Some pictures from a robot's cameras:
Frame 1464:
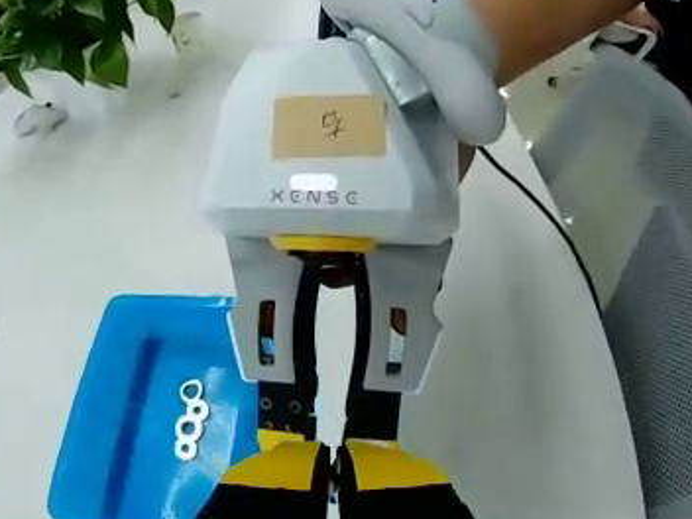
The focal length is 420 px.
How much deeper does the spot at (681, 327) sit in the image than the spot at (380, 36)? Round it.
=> Around 15 cm.
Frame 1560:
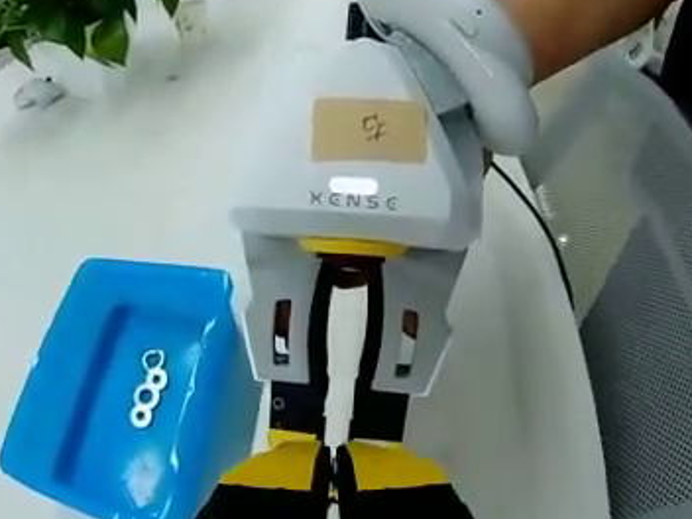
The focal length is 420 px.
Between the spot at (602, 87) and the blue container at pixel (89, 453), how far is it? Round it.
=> Around 54 cm.
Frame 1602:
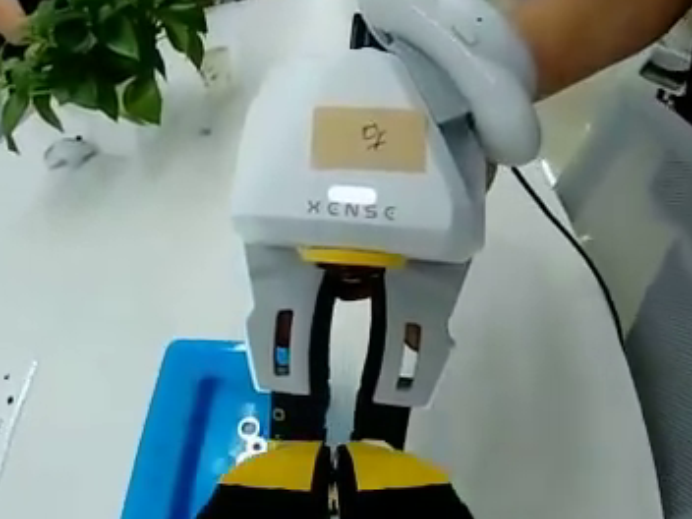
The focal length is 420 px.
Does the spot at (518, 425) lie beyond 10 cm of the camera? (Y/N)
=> Y.
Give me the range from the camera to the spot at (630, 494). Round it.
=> Around 22 cm.
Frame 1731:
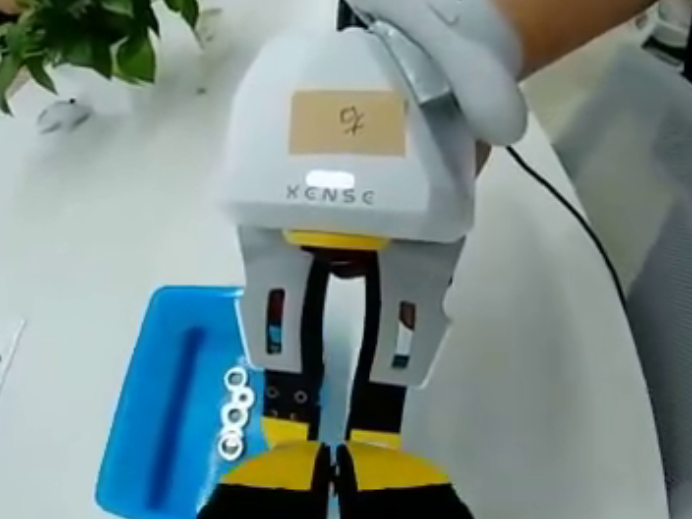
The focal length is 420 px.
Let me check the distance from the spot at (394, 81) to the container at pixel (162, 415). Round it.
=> Around 28 cm.
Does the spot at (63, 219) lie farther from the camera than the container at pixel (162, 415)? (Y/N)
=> Y.
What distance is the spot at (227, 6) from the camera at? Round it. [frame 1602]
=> Around 142 cm.
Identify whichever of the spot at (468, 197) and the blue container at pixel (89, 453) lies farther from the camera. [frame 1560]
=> The blue container at pixel (89, 453).
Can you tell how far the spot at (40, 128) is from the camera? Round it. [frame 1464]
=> Around 56 cm.
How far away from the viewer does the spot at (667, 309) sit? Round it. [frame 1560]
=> Around 25 cm.
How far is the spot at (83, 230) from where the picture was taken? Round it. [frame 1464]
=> Around 39 cm.
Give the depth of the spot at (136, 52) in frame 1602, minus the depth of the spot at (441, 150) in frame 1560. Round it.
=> 31 cm.
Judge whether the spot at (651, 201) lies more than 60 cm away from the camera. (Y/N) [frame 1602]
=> N.
